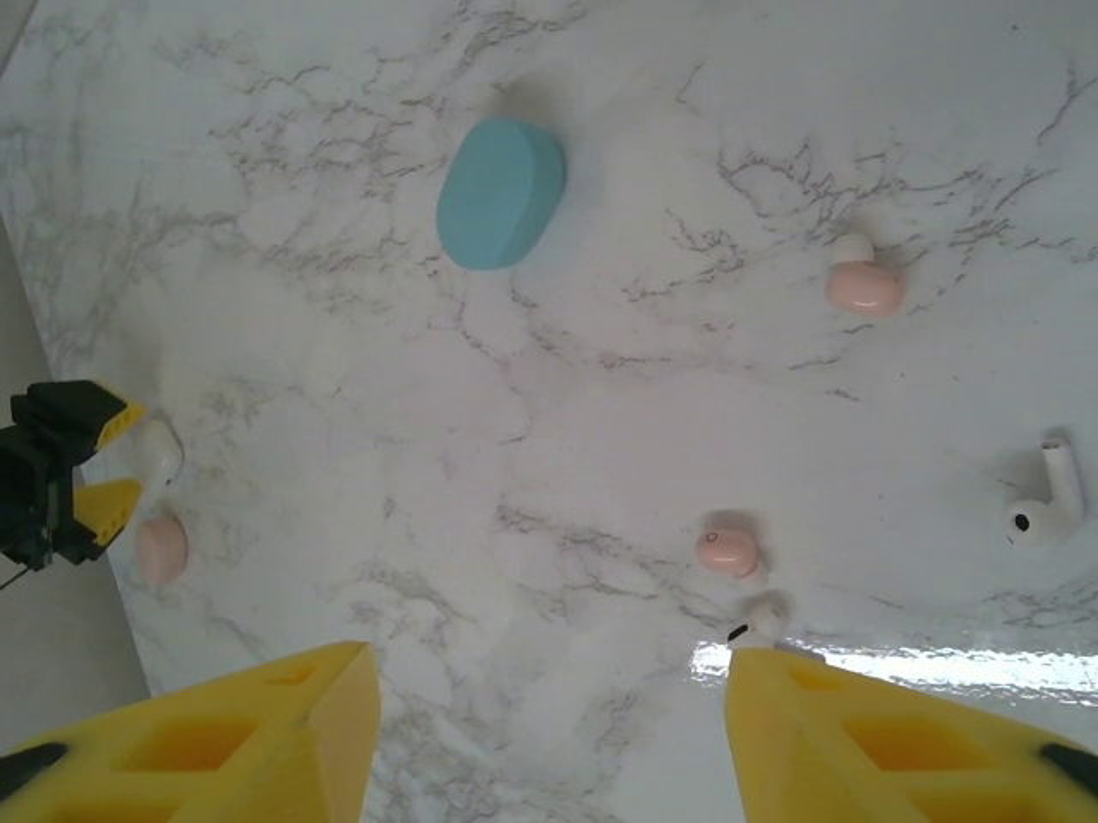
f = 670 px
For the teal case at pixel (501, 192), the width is 44 millimetres.
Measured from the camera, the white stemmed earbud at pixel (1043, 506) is 180 millimetres away.
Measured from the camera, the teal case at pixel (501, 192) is 250 millimetres away.
